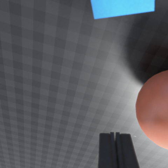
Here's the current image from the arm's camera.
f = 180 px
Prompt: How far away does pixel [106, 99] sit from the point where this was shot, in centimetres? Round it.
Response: That's 18 cm.

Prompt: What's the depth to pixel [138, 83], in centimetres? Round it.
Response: Maybe 16 cm.

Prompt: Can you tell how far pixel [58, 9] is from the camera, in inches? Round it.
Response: It's 5 in away.

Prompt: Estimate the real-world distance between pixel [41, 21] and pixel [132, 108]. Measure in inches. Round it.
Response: approx 5 in

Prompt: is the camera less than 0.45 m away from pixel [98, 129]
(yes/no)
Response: yes

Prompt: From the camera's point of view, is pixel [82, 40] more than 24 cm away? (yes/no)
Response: no

